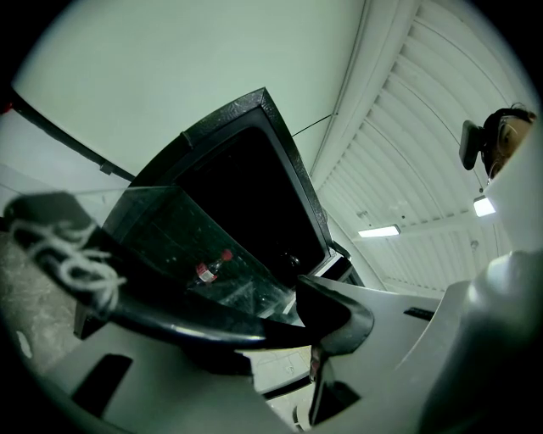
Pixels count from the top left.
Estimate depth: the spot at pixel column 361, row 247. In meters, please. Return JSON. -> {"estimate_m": 3.42}
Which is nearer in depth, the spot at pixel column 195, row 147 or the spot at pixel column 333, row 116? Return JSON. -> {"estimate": "spot at pixel column 195, row 147"}
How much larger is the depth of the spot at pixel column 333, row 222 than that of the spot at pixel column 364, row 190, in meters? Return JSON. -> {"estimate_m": 1.46}
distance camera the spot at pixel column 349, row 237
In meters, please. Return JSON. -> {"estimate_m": 3.54}
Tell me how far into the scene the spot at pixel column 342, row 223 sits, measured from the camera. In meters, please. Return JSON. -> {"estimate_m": 3.62}
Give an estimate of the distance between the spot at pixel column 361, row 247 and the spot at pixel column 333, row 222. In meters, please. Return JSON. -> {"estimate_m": 1.17}
